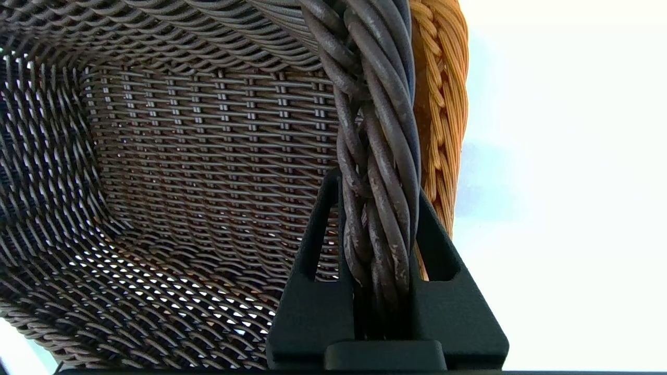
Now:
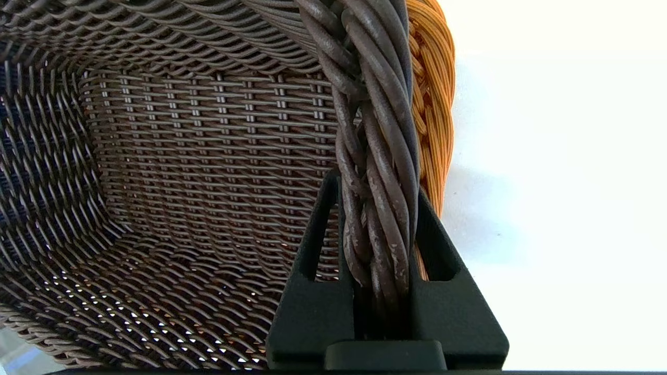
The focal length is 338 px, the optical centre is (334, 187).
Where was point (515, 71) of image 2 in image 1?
[516, 33]
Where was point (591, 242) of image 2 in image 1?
[588, 188]
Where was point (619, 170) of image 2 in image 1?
[613, 120]
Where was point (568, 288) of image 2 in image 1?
[568, 232]
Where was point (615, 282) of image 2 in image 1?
[609, 223]
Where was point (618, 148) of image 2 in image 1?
[612, 100]
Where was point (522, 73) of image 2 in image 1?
[523, 35]
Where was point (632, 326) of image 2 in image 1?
[624, 261]
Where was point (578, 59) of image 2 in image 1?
[576, 18]
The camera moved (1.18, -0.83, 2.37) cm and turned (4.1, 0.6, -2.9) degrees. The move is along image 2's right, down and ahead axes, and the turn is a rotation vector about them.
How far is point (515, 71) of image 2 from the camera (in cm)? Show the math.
Match in image 1: (516, 33)
Lens distortion: small
With the camera's turn undone = (516, 33) rotated by (-4.1, -0.6, 2.9) degrees = (513, 71)
Parallax in x = 513 - 515 = -2 px, too small to triangulate
Estimated depth ≈ 21.0 cm
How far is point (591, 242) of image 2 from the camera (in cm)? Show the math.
Match in image 1: (588, 188)
Lens distortion: small
With the camera's turn undone = (588, 188) rotated by (-4.1, -0.6, 2.9) degrees = (583, 225)
Parallax in y = 225 - 242 = -17 px
Pixels from centre = 225 - 187 = 38 px
Depth = (focal length · move down - pixels from centre · move ahead) / parallax = (338 · (-0.83) - 38 · 2.37) / (-17) = (-280.54 - 90.06) / (-17) = -370.6 / (-17) = 21.8 cm
